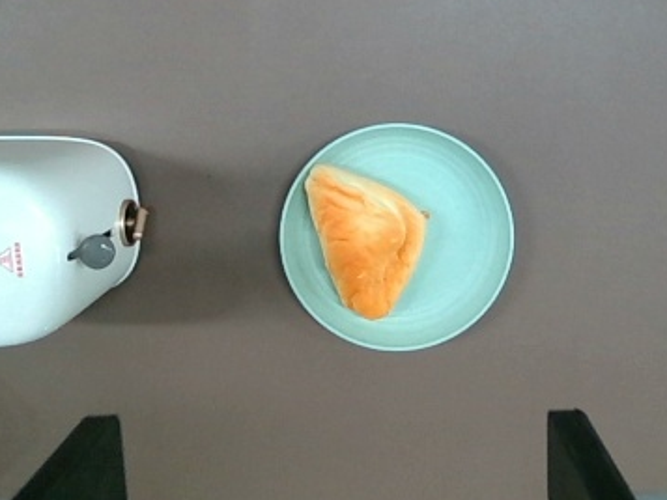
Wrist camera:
how far forward along the gripper's pointing direction is the small grey toaster button seen at (94, 254) relative to the finger tips
a) 34.4 centimeters
b) 17.0 centimeters
c) 8.4 centimeters
a

The small grey toaster button seen at (94, 254) sits on which side of the fingers, left or right?
a) right
b) left
b

